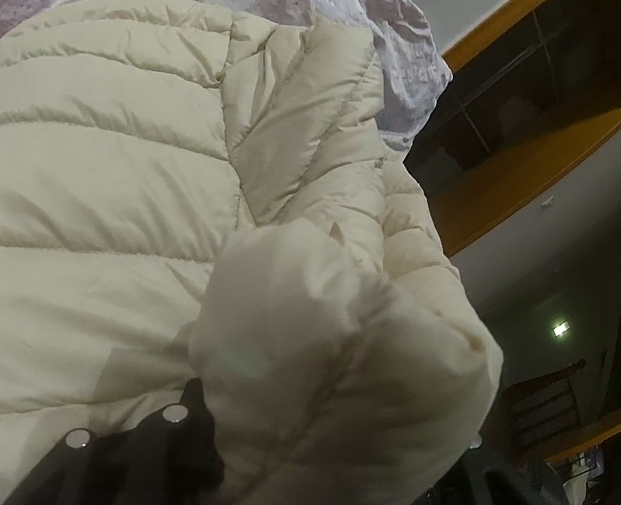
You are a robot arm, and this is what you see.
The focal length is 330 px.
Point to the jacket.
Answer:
<66, 245>
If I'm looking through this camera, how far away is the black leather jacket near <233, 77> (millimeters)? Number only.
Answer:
Black leather jacket not found
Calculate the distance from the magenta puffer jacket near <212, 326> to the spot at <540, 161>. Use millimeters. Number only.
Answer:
Not in this picture
